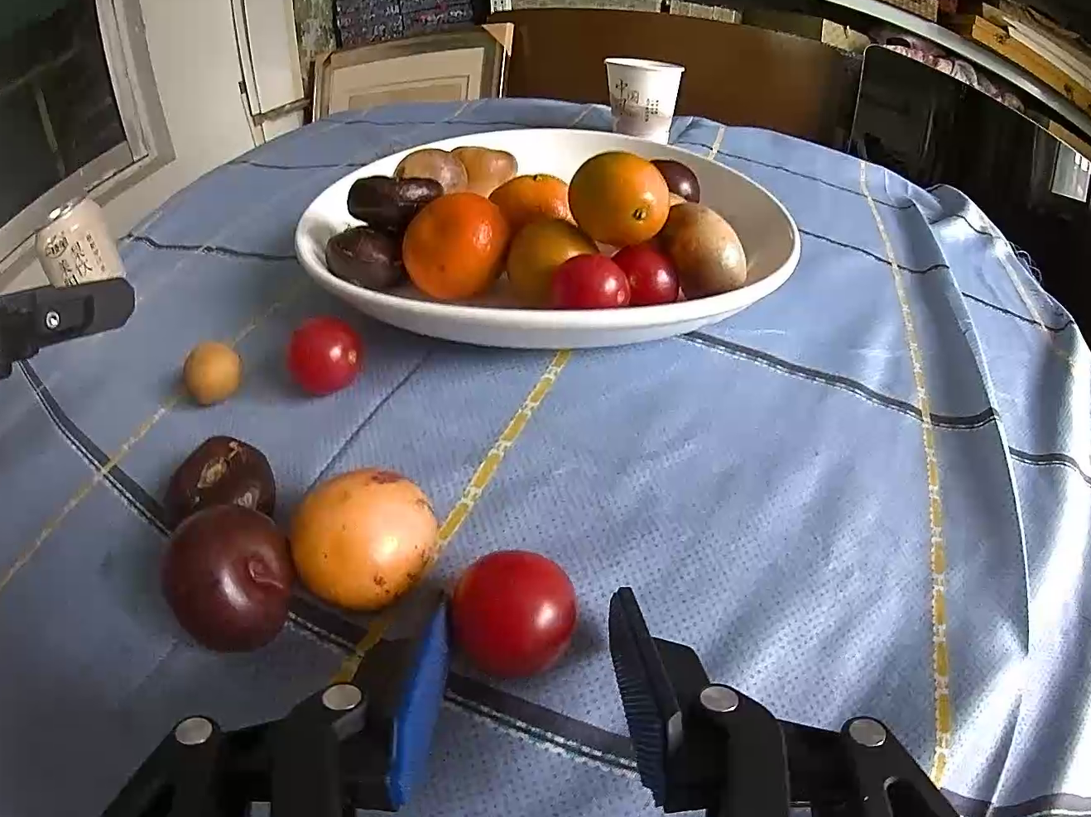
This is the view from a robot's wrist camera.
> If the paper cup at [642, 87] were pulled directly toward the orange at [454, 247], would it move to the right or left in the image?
Left.
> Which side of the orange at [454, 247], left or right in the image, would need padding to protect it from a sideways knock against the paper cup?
Right.
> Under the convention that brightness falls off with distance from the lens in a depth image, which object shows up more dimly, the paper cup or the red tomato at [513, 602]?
The paper cup.
